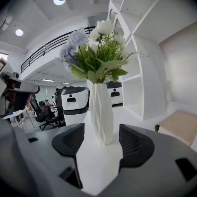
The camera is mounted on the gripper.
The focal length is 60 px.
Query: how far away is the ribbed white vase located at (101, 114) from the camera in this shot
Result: 16.6 centimeters
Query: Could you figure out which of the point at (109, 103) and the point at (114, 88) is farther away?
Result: the point at (114, 88)
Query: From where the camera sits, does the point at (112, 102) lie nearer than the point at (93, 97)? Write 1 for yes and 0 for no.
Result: 0
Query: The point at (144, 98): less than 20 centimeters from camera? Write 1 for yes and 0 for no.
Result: 0
